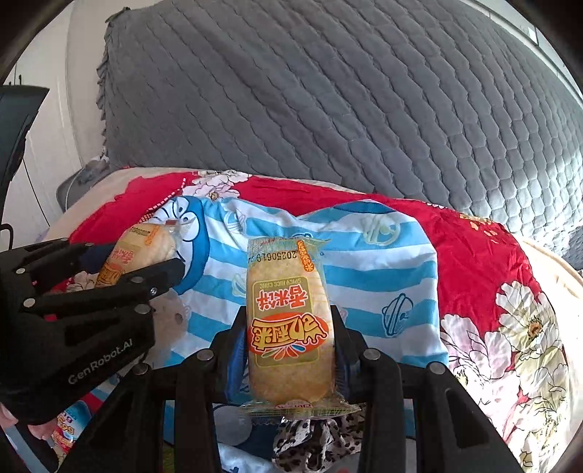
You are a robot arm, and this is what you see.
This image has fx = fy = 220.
<question>Give the depth of the leopard-print scrunchie at (313, 444) relative to the camera. I need it in cm.</question>
<answer>Roughly 9.0 centimeters.</answer>
<question>Estimate depth: the point at (443, 137). I need it in cm.</question>
<answer>It's roughly 31.3 centimeters from the lens.</answer>
<question>Compute the depth of the point at (353, 417) in camera coordinates. I need it in cm.</question>
<answer>10.8 centimeters.</answer>
<question>please estimate depth for the point at (378, 306)
I need it in cm.</question>
<answer>The camera is 19.2 centimeters from the point at (378, 306).</answer>
<question>Give me the range from the camera to the point at (274, 81). I need it in cm.</question>
<answer>It's roughly 33.2 centimeters from the lens.</answer>
<question>Find the distance between the point at (199, 293) and the camera. I need it in cm.</question>
<answer>Depth: 21.1 centimeters.</answer>
<question>How far is the point at (186, 121) from where the picture was taken in cm?</question>
<answer>40.6 centimeters or so.</answer>
